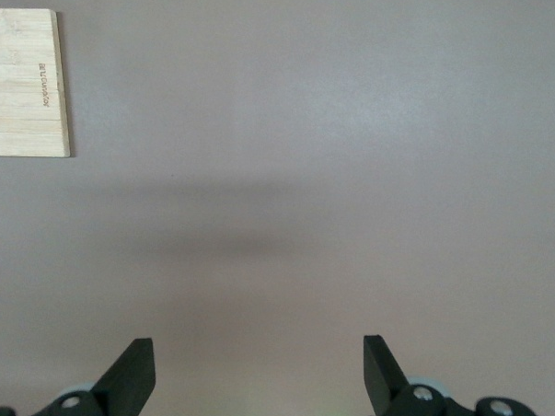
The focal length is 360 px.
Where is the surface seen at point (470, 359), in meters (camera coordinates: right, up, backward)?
(0.356, -0.279, -0.642)

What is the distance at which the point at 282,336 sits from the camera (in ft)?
2.186

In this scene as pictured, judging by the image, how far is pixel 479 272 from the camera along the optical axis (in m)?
0.609

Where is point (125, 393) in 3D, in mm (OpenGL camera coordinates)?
(-53, -65, -124)

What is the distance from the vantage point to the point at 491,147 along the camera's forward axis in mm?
567

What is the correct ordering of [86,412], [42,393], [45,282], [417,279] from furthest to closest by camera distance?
1. [42,393]
2. [45,282]
3. [417,279]
4. [86,412]

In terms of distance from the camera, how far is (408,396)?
0.106 metres

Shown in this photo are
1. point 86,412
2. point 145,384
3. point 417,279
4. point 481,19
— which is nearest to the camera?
point 86,412

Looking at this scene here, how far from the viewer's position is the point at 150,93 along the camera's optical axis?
59.8cm

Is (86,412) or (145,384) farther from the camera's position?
(145,384)

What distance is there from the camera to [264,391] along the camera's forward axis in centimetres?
69.3

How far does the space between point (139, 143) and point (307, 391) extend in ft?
1.834

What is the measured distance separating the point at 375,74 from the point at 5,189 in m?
0.681

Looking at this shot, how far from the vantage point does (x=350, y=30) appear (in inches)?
21.68

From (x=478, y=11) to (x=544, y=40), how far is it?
4.32 inches

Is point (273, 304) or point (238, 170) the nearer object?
point (238, 170)

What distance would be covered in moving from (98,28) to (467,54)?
0.589m

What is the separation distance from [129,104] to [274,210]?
0.305m

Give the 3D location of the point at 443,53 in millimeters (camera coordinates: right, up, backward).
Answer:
(257, 239, -545)

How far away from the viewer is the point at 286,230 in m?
0.624

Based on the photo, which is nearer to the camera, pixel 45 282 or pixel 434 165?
pixel 434 165

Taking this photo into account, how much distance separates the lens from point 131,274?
668 mm

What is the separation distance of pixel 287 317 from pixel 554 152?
1.729 feet
